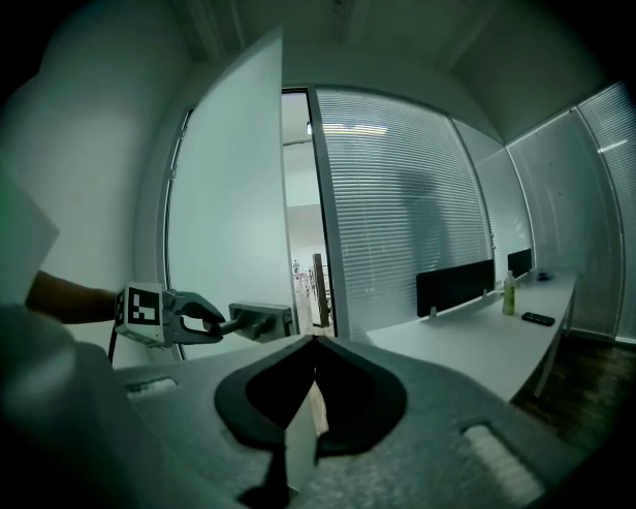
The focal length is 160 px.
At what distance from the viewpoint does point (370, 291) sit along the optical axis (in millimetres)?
711

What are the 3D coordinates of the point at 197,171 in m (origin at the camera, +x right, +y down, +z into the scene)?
(-0.652, -0.449, 0.657)

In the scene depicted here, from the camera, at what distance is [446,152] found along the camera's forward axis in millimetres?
799

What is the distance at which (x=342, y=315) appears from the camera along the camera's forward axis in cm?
67.4

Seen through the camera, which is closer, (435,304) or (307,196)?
(435,304)

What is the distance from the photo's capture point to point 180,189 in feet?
2.132

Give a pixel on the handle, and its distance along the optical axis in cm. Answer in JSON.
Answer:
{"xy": [261, 320], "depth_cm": 26.9}

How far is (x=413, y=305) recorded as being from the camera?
28.47 inches

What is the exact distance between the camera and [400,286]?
0.725m

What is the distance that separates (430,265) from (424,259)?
0.165ft

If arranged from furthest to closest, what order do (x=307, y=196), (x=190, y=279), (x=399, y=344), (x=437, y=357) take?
(x=307, y=196)
(x=190, y=279)
(x=399, y=344)
(x=437, y=357)

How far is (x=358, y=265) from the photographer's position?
2.339 ft

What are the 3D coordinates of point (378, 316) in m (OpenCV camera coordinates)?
(0.297, 0.304, 0.706)

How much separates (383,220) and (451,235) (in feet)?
1.577

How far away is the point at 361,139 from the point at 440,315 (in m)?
1.059

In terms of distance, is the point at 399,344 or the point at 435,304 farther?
the point at 435,304

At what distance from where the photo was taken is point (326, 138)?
727mm

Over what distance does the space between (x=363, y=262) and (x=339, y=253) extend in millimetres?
133

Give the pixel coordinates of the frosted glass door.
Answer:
(227,178)
